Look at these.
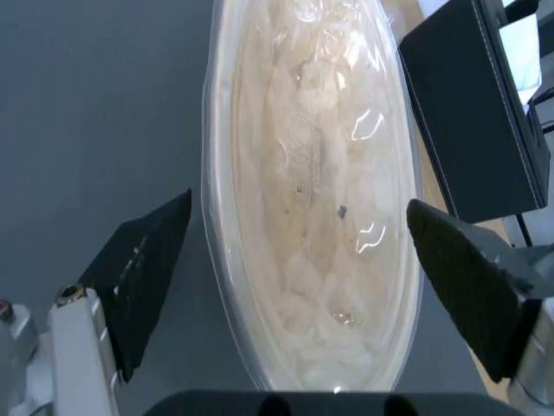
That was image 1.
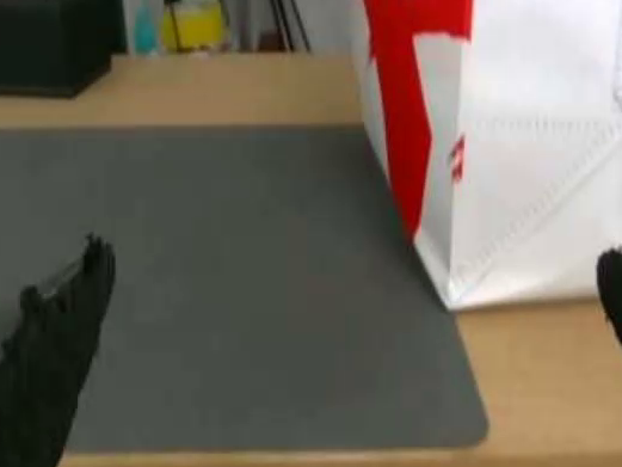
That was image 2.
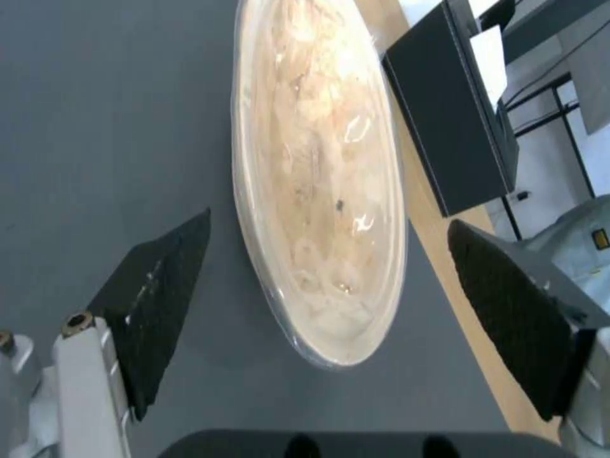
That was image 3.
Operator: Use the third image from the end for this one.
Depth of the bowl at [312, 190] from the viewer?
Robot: 17.8 centimetres
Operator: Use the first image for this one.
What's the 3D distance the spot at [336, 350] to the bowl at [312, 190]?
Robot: 7.4 centimetres
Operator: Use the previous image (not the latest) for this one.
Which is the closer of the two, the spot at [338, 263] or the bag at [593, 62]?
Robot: the bag at [593, 62]
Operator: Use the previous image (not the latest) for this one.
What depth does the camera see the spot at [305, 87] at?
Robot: 76.0 centimetres
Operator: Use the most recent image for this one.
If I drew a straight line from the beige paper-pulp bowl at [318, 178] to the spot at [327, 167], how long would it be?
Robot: 1.2 centimetres
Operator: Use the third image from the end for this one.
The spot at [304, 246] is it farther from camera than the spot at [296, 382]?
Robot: yes
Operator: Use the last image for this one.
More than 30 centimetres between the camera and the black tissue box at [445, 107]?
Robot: yes
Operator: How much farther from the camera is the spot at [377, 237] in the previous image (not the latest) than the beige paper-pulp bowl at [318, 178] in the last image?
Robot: 23.4 centimetres
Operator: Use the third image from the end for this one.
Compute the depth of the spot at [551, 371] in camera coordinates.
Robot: 6.7 centimetres
